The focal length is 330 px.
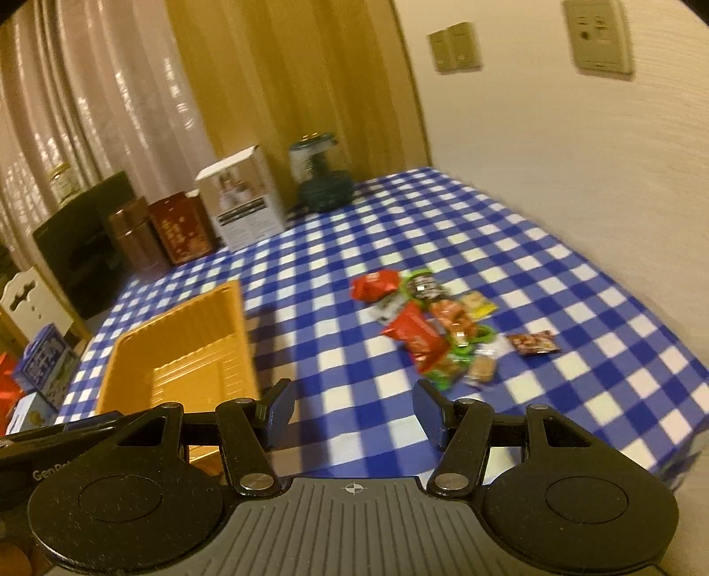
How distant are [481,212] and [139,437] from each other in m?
0.577

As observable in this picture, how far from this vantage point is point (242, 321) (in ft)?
1.138

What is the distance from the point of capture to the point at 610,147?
0.249 metres

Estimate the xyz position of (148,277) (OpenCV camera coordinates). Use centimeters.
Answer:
(-49.1, -7.1, 68.7)

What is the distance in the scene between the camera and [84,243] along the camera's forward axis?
758 millimetres

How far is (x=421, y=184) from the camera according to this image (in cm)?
70.5

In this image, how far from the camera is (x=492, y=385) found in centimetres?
27.3

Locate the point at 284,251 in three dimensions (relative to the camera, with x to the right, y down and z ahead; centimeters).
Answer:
(-13.0, -10.4, 61.3)

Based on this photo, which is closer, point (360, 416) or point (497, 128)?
point (360, 416)

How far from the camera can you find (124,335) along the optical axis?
15.80 inches

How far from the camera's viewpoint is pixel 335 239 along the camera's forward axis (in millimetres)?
587

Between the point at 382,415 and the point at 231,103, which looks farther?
the point at 231,103

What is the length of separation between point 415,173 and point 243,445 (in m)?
0.817

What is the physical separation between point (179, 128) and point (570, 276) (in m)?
1.684

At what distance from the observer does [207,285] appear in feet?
1.962

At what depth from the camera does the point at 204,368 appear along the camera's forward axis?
40.2 cm

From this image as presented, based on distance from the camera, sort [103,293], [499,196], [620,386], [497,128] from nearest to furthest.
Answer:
[620,386]
[497,128]
[499,196]
[103,293]

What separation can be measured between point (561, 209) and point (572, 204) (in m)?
0.028

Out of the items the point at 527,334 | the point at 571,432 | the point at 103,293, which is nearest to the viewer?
the point at 571,432

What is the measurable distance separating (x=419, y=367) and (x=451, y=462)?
0.815ft

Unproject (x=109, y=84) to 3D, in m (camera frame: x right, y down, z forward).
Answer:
(-1.222, -1.115, 1.027)

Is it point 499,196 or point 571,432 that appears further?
point 499,196

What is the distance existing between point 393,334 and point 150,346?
13.70 inches
